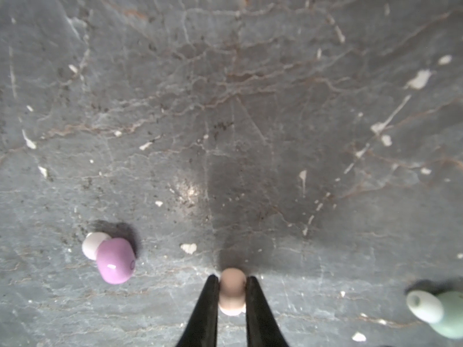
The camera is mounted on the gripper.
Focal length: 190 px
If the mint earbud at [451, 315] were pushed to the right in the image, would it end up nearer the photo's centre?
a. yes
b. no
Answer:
b
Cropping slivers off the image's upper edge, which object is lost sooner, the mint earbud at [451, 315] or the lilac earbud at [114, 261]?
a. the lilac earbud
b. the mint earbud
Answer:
a
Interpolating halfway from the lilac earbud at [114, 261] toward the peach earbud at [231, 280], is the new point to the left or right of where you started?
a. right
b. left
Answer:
a
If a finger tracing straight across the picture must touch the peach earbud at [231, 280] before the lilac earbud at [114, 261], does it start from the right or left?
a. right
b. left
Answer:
a
